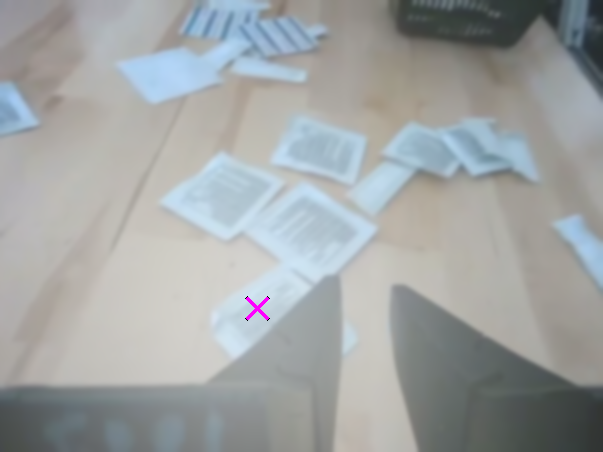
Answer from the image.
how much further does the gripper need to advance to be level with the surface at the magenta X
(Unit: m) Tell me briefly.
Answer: 0.071 m in the pointing direction.
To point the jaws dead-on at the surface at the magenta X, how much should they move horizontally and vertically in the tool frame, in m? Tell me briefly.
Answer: That's 0.044 m to the left and 0.045 m down.
